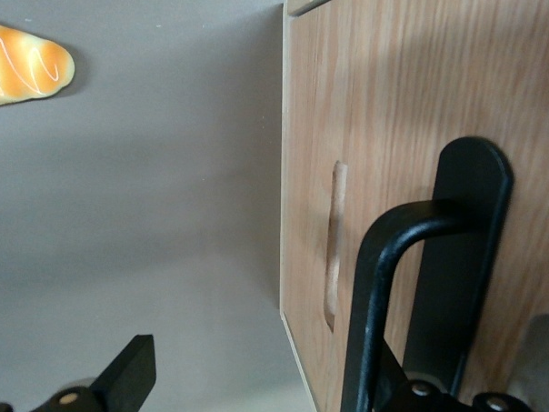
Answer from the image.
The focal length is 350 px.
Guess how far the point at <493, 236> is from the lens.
10.0 centimeters
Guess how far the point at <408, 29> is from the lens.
13.6 centimeters
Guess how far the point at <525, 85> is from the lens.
8.8 centimeters
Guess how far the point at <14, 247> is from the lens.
34.1 centimeters
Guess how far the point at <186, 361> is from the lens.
43.1 centimeters
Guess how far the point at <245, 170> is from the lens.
36.1 centimeters
